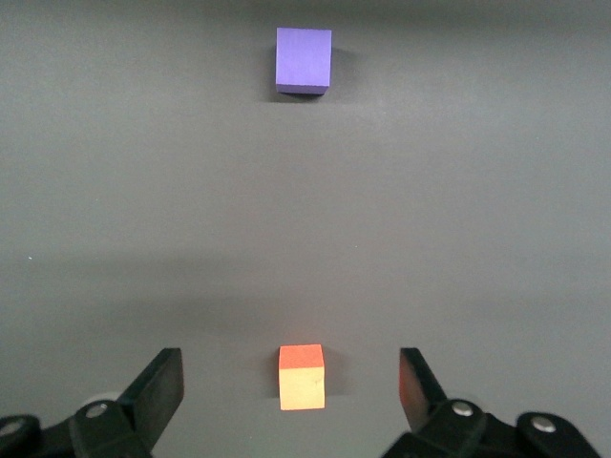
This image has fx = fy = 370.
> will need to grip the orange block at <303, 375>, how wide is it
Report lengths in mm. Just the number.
61
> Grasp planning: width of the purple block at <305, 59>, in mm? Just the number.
62
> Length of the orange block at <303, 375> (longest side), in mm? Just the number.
86
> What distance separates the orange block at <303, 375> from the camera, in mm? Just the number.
489
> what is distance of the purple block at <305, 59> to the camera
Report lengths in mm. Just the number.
414
